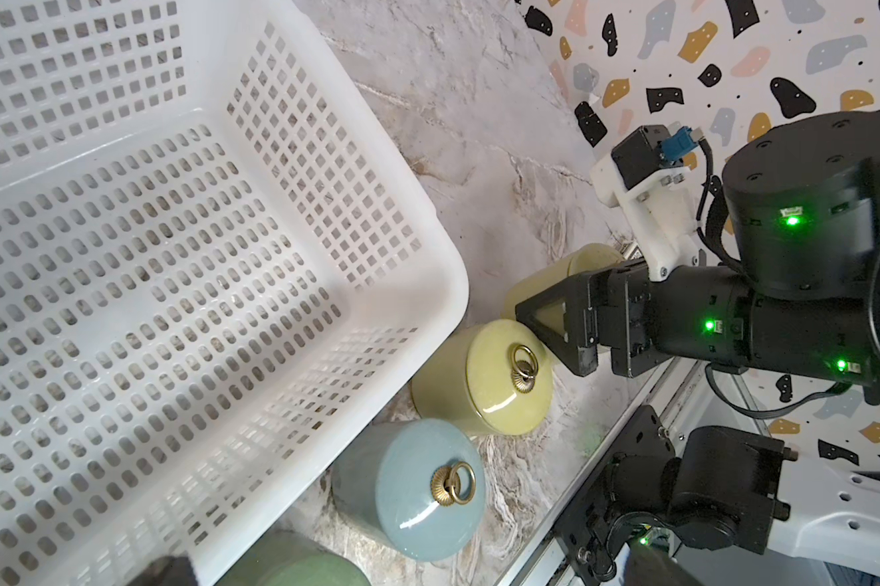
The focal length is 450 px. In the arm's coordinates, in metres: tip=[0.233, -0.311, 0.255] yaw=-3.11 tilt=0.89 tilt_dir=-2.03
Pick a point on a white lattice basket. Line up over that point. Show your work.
White lattice basket: pixel (123, 274)
Where the gripper would land: (265, 513)
Error right in the picture ≈ -0.079 m
Error up in the picture ≈ 0.132 m
Picture right, in the arm's axes = (cos(yaw), sin(yaw)) = (cos(-3.11), sin(-3.11)) = (-1.000, -0.032)
Picture up, in the arm's axes = (-sin(yaw), cos(yaw)) = (0.032, -1.000)
Move = error right · picture right + error up · picture up = -0.079 · (-1.000, -0.032) + 0.132 · (0.032, -1.000) = (0.083, -0.129) m
New position = tip + move = (0.233, -0.311) + (0.083, -0.129) = (0.316, -0.440) m
Length of the move = √(0.083² + (-0.129)²) = 0.153 m
Already lined up (within 0.02 m)? 0.153 ≥ 0.02, so no
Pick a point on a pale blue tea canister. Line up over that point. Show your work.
Pale blue tea canister: pixel (407, 476)
Where the gripper would land: (265, 513)
Error right in the picture ≈ 0.084 m
Error up in the picture ≈ 0.014 m
Picture right, in the arm's axes = (cos(yaw), sin(yaw)) = (cos(-3.11), sin(-3.11)) = (-1.000, -0.032)
Picture up, in the arm's axes = (-sin(yaw), cos(yaw)) = (0.032, -1.000)
Move = error right · picture right + error up · picture up = 0.084 · (-1.000, -0.032) + 0.014 · (0.032, -1.000) = (-0.084, -0.017) m
New position = tip + move = (0.233, -0.311) + (-0.084, -0.017) = (0.149, -0.328) m
Length of the move = √((-0.084)² + (-0.017)²) = 0.086 m
Already lined up (within 0.02 m)? 0.086 ≥ 0.02, so no
